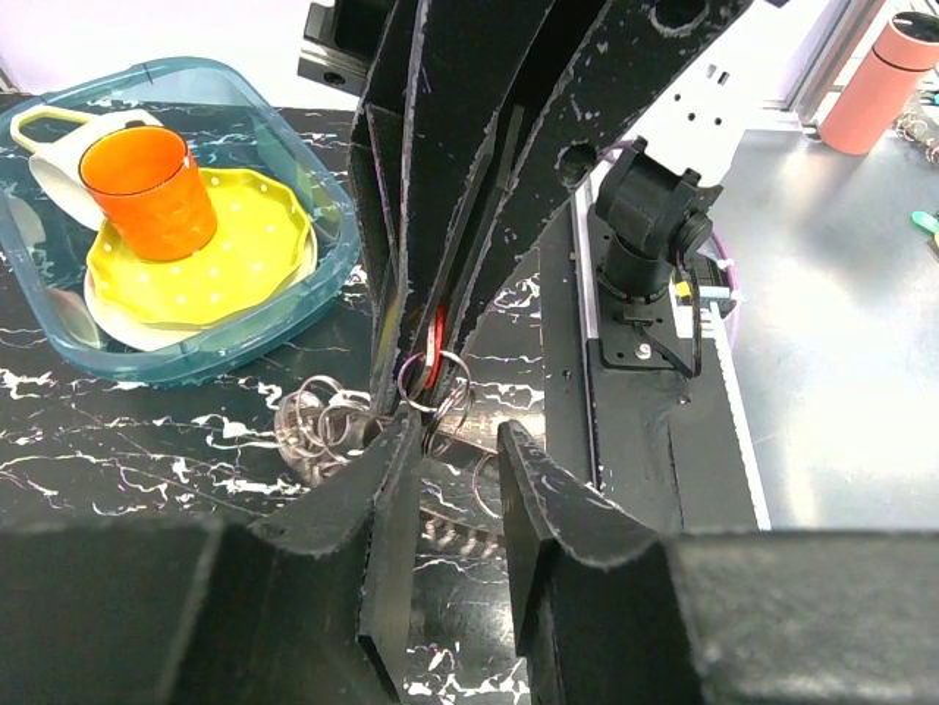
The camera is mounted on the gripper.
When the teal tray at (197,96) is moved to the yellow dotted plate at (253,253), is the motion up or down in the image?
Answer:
down
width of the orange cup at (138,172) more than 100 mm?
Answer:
no
